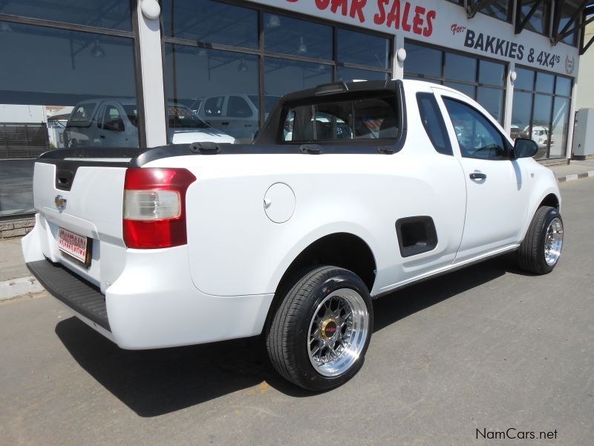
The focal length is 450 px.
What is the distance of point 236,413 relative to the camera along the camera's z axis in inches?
92.0

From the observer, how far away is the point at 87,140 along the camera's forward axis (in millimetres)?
6969

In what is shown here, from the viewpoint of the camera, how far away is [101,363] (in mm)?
2908

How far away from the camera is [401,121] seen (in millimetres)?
3107

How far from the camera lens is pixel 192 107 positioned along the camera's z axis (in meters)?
7.88

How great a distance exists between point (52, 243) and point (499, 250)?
11.7 feet

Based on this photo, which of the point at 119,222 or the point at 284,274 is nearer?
the point at 119,222

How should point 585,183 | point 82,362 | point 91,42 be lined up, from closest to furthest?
point 82,362, point 91,42, point 585,183

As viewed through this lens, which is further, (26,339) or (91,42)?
(91,42)

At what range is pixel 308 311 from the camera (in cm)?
233

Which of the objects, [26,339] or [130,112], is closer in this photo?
[26,339]

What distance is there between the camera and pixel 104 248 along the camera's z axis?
221 cm

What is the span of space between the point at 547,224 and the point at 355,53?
270 inches

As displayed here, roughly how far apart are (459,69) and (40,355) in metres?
13.1

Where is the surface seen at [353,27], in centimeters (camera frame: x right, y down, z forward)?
(123, -422, 965)

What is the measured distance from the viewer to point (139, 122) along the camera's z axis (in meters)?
6.98

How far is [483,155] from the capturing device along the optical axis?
381 centimetres

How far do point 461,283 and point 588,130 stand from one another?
19.0 metres

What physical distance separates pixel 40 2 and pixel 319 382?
639 centimetres

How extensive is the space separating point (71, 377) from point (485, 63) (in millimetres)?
14565

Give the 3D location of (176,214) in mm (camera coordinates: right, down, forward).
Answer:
(-522, -37, 1937)

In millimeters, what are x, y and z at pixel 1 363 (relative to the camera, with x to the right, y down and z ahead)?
(-1930, 915, 2924)

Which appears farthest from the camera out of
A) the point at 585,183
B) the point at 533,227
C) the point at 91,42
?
the point at 585,183
